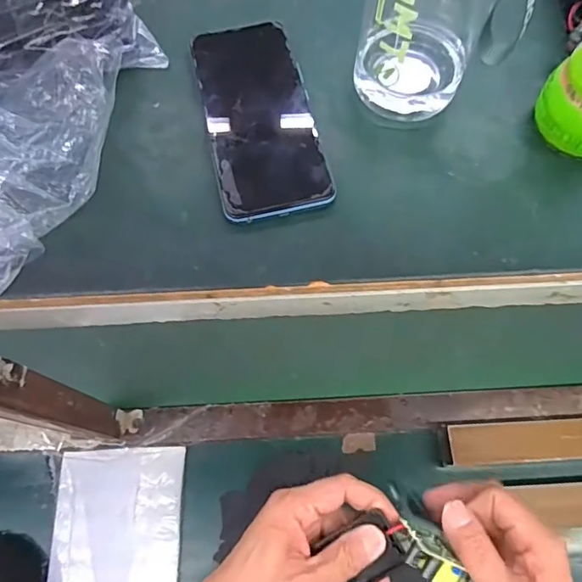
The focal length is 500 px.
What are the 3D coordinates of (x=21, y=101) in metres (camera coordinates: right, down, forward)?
(-0.178, -0.125, 0.330)

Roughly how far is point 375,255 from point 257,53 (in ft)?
0.580

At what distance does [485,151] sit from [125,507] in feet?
2.039

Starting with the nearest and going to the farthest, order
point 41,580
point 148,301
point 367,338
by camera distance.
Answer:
1. point 148,301
2. point 41,580
3. point 367,338

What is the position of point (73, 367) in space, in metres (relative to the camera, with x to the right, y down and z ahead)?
(-0.323, 0.114, 0.741)

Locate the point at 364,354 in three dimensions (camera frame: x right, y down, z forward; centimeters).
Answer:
(12.5, 10.8, 85.3)

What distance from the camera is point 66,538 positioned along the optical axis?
2.177 feet

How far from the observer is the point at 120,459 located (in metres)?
0.696

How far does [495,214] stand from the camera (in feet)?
1.074

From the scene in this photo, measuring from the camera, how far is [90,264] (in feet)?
1.037

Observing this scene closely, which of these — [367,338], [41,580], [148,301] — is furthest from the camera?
[367,338]

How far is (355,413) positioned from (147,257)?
0.486 meters

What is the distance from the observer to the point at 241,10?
0.386m

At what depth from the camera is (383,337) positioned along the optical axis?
84.3 cm

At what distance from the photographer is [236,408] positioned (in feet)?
2.370

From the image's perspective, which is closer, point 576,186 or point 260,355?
point 576,186

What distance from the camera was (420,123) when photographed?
359 mm

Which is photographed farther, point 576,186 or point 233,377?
point 233,377

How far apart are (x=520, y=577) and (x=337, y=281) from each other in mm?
242

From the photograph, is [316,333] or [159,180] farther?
[316,333]

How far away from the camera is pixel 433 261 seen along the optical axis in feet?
1.046

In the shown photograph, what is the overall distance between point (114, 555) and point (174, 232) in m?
0.526

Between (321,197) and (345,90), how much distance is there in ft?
0.317
